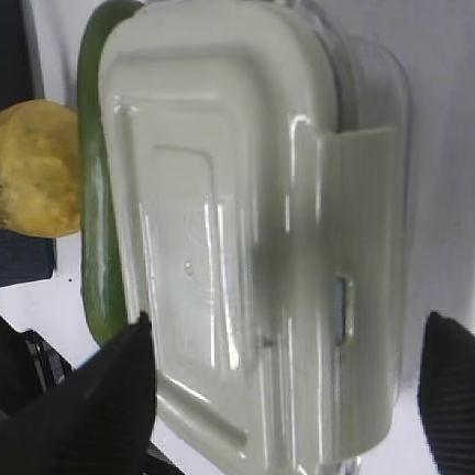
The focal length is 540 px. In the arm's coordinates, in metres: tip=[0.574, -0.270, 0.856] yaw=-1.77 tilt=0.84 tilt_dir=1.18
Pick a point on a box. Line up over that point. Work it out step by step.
Box: pixel (257, 220)
Where the gripper would land: (318, 342)
Offset right in the image ~ -0.015 m
Offset up in the image ~ 0.028 m
Image right, in the arm's axes = (cos(yaw), sin(yaw)) = (cos(-1.77), sin(-1.77)) = (-0.198, -0.980)
Image up, in the arm's axes = (-sin(yaw), cos(yaw)) = (0.980, -0.198)
Move = offset right * image right + offset up * image up = -0.015 * (-0.198, -0.980) + 0.028 * (0.980, -0.198) = (0.030, 0.009) m
Target = tip + move = (0.574, -0.270) + (0.030, 0.009) = (0.604, -0.261) m
Distance to move = sqrt(0.030**2 + 0.009**2) = 0.031 m
Already lined up (within 0.02 m)? 0.031 >= 0.02, so no
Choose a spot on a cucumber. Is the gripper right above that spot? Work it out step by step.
Cucumber: pixel (97, 253)
Where the gripper would land: (318, 342)
Offset right in the image ~ -0.152 m
Offset up in the image ~ -0.015 m (measured parallel to the ground, though from here the point appears above the landing spot)
Image right, in the arm's axes = (cos(yaw), sin(yaw)) = (cos(-1.77), sin(-1.77)) = (-0.198, -0.980)
Image up, in the arm's axes = (-sin(yaw), cos(yaw)) = (0.980, -0.198)
Move = offset right * image right + offset up * image up = -0.152 * (-0.198, -0.980) + (-0.015) * (0.980, -0.198) = (0.015, 0.152) m
Target = tip + move = (0.574, -0.270) + (0.015, 0.152) = (0.589, -0.118) m
Distance to move = sqrt(0.015**2 + 0.152**2) = 0.153 m
Lined up (within 0.02 m)? 0.153 >= 0.02, so no
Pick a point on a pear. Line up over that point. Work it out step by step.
Pear: pixel (14, 169)
Where the gripper would land: (318, 342)
Offset right in the image ~ -0.210 m
Offset up in the image ~ 0.017 m
Image right, in the arm's axes = (cos(yaw), sin(yaw)) = (cos(-1.77), sin(-1.77)) = (-0.198, -0.980)
Image up, in the arm's axes = (-sin(yaw), cos(yaw)) = (0.980, -0.198)
Move = offset right * image right + offset up * image up = -0.210 * (-0.198, -0.980) + 0.017 * (0.980, -0.198) = (0.058, 0.202) m
Target = tip + move = (0.574, -0.270) + (0.058, 0.202) = (0.632, -0.068) m
Distance to move = sqrt(0.058**2 + 0.202**2) = 0.210 m
Already lined up (within 0.02 m)? 0.210 >= 0.02, so no
